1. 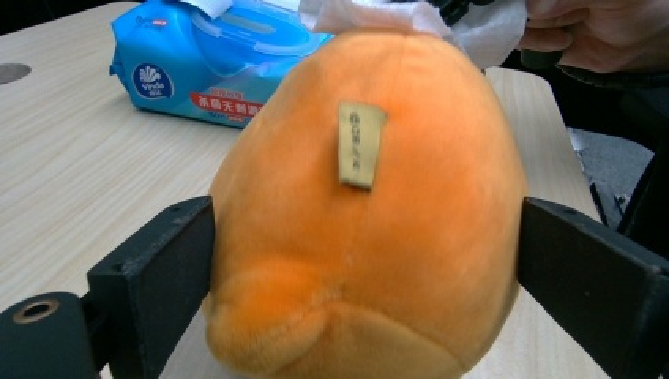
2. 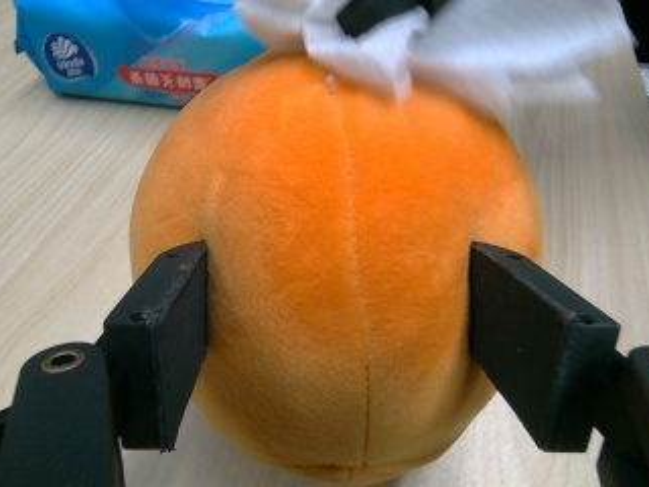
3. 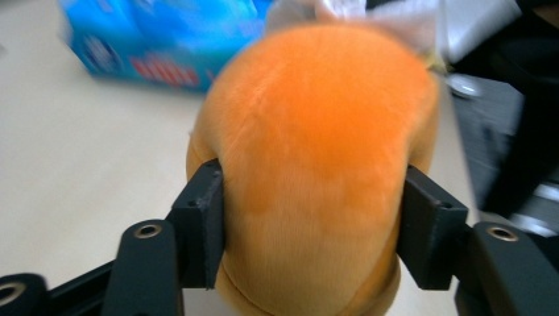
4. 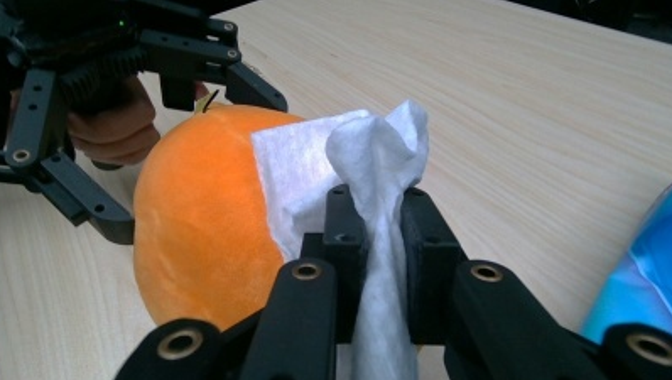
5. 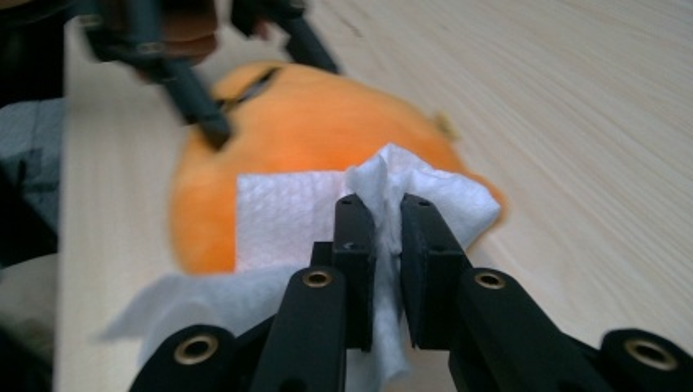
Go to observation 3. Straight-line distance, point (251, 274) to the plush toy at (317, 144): 1.6 inches.
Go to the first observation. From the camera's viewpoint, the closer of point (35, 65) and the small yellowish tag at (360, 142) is the small yellowish tag at (360, 142).
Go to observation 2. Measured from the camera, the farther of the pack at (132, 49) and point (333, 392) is the pack at (132, 49).
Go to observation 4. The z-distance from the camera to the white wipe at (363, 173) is 3.5 inches.
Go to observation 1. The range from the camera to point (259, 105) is 9.8 inches.
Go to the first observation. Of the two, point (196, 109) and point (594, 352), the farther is point (196, 109).
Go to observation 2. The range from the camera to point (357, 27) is 3.7 inches.
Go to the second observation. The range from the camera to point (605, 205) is 8.6 inches.
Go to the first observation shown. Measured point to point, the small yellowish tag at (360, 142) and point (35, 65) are 16.0 inches apart.
